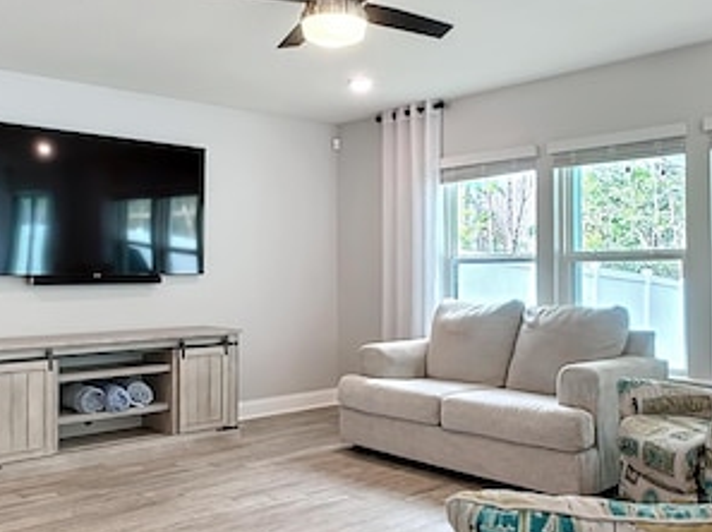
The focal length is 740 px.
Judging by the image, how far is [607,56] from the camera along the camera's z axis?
4504 millimetres

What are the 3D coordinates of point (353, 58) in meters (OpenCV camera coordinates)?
(-0.01, -1.25, 4.48)

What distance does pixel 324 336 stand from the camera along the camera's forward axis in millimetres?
6511

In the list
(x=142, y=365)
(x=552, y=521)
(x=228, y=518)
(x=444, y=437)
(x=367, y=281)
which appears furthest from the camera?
(x=367, y=281)

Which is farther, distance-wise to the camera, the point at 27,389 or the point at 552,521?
the point at 27,389

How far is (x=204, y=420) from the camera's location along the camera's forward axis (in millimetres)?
5074

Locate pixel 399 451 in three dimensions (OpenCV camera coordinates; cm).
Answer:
(27, 113, 453)

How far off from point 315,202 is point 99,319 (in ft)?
6.89

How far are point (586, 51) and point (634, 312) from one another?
1643 millimetres

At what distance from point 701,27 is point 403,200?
99.0 inches

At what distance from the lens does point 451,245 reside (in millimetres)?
5746

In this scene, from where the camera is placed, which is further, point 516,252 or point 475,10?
point 516,252

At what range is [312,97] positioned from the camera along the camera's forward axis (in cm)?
548

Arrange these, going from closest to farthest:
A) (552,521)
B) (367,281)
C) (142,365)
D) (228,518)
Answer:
(552,521)
(228,518)
(142,365)
(367,281)

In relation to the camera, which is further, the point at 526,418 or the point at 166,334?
the point at 166,334

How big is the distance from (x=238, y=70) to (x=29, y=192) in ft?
5.06

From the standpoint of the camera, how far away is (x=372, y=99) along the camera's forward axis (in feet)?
18.4

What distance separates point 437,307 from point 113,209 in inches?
92.1

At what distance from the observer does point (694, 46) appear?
4.27 m

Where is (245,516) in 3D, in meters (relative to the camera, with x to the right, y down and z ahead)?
(-0.52, 1.19, 3.56)

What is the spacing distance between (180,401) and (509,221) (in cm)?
261

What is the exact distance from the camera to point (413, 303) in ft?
18.8

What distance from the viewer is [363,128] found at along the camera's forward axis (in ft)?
20.7
